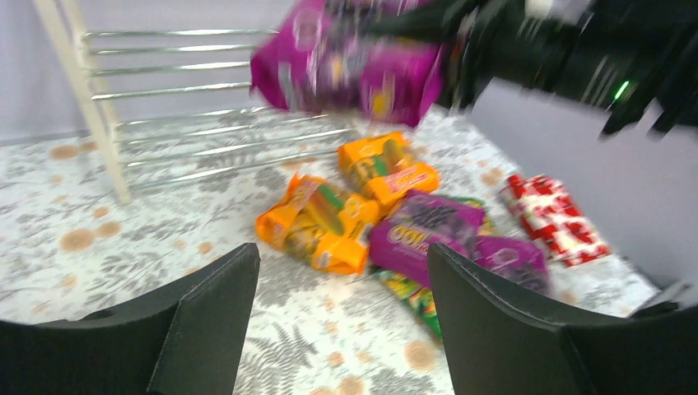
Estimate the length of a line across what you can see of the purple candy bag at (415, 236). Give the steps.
Real span ~ 13.9 cm
Edge pixels: (377, 225), (472, 253)
Span in pixels = sqrt((472 - 377)**2 + (253 - 225)**2) = 99 px
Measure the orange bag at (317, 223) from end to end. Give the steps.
Real span ~ 15.1 cm
Edge pixels: (275, 205), (367, 244)
Span in pixels = sqrt((367 - 275)**2 + (244 - 205)**2) = 100 px
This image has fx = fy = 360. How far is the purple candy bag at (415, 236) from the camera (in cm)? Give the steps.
Depth = focal length * real span / span in pixels = 360 * 13.9 / 99 = 50.5 cm
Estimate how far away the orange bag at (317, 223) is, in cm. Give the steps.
Depth = focal length * real span / span in pixels = 360 * 15.1 / 100 = 54.4 cm
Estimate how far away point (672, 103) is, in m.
0.23
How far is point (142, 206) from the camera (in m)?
0.56
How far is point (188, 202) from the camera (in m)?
0.58
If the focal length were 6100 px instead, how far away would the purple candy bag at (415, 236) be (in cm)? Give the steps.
Depth = focal length * real span / span in pixels = 6100 * 13.9 / 99 = 856.5 cm
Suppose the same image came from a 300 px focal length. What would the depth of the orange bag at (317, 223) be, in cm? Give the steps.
Depth = focal length * real span / span in pixels = 300 * 15.1 / 100 = 45.3 cm
